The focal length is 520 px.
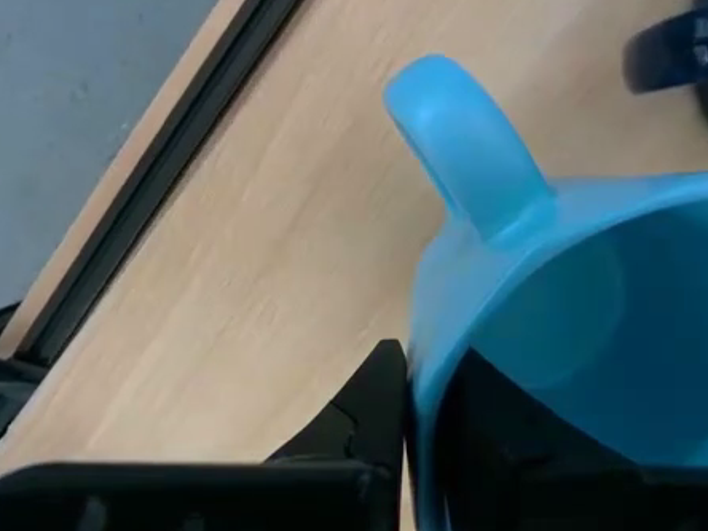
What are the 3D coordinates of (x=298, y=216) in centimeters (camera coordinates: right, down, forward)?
(-1.7, -1.5, 16.1)

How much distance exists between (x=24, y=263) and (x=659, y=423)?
131.0 centimetres

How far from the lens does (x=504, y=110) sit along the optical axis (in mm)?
153

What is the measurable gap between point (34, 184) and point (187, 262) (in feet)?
3.773

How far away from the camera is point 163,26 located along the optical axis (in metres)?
1.034

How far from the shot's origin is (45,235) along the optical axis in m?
1.142

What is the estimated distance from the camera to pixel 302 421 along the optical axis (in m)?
0.178

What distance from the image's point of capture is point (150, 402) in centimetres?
17.6

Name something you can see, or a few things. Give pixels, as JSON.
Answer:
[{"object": "handle", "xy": [464, 141]}]

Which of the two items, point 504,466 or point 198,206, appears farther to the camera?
point 198,206

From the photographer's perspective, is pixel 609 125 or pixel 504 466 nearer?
pixel 504 466

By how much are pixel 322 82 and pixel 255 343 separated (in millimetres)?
85

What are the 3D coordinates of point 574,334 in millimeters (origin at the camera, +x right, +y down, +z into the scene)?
(61, 19, 139)

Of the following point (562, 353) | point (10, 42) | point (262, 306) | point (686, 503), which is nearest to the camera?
point (686, 503)

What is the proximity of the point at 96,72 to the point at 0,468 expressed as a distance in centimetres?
106.4

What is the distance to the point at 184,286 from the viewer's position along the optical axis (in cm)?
16.6

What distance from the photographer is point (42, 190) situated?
111.8 centimetres

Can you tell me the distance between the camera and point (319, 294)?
0.548 ft
